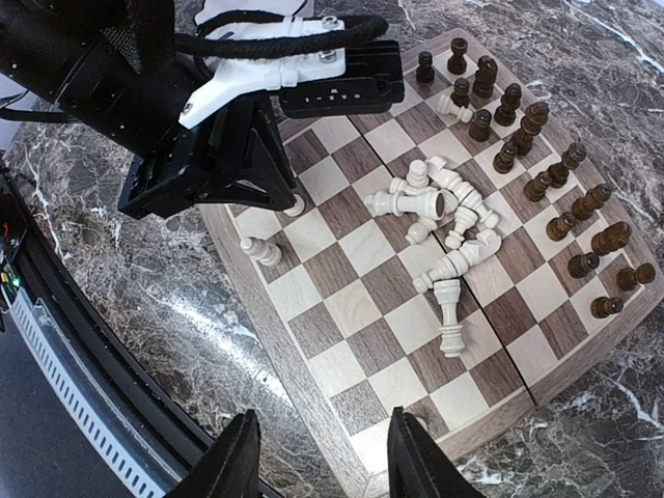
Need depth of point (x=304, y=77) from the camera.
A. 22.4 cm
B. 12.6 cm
B.

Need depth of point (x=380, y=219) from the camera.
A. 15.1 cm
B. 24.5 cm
B.

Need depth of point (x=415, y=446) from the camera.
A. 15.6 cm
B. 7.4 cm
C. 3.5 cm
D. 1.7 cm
B.

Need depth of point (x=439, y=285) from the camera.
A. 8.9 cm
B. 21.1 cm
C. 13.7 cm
B.

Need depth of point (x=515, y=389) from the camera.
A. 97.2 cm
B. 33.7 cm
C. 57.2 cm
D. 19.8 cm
D.

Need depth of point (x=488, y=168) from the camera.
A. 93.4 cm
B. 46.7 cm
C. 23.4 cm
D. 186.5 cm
C.

